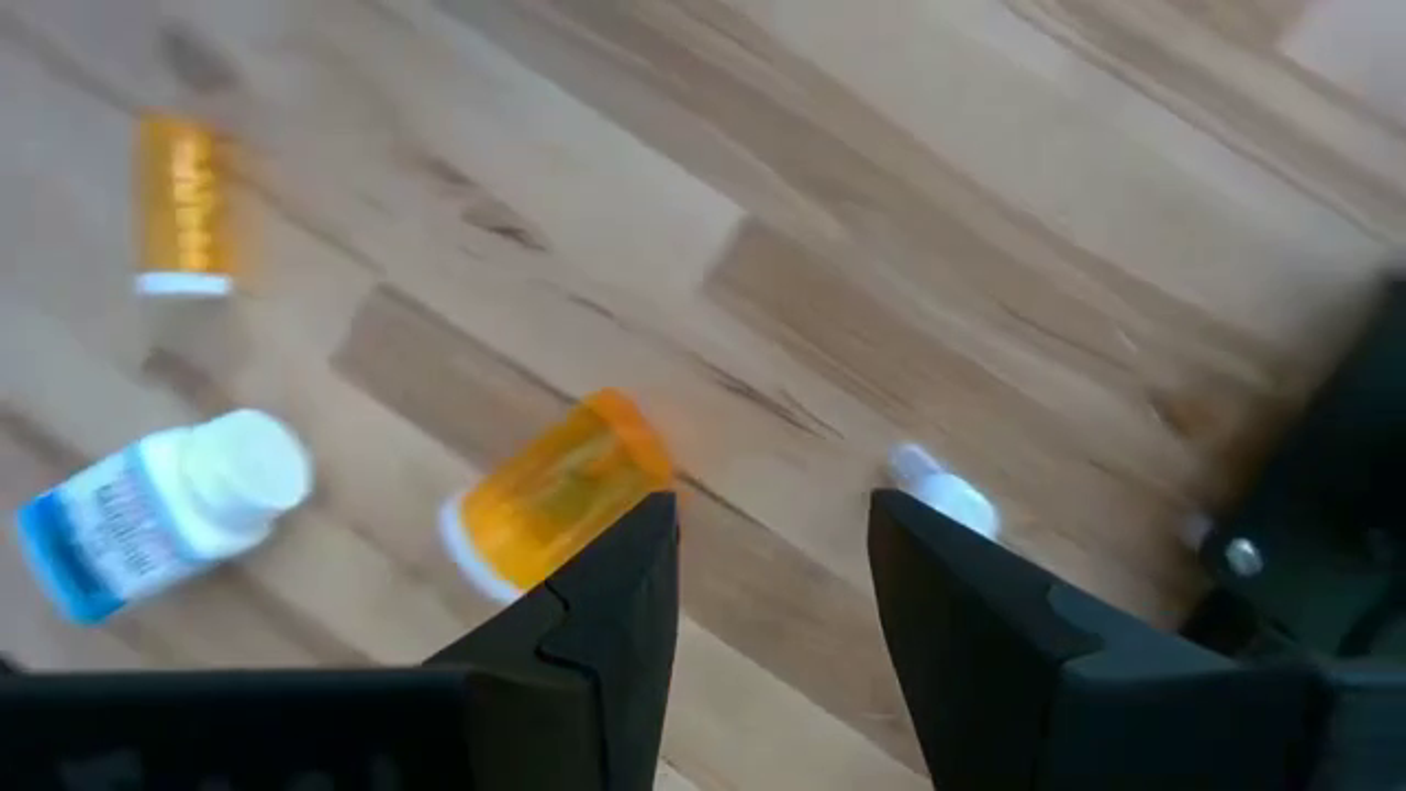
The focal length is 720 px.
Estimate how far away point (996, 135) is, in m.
0.236
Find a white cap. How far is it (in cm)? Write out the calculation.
Position in the image: (247, 464)
Opposite edges: (221, 416), (271, 516)
Apparent size = sqrt((271 - 221)^2 + (516 - 416)^2) = 112 px
Real size: about 3.9 cm
Distance = focal length * real size / apparent size = 720 * 3.9 / 112 = 25.1 cm
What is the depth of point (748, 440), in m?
0.253
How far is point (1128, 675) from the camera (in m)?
0.056
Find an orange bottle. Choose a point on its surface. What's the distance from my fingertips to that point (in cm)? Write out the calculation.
Where the fingertips would meet: pixel (785, 520), depth: about 10.9 cm
Orange bottle: pixel (550, 502), depth: about 23.1 cm
Forward = object depth - fingertip depth = 23.1 - 10.9 = 12.2 cm
Right of the fingertips: about -6.4 cm
Down from the fingertips: about 1.5 cm
Total distance = sqrt(forward^2 + right^2 + down^2) = sqrt(12.2^2 + (-6.4)^2 + 1.5^2) = 13.9 cm
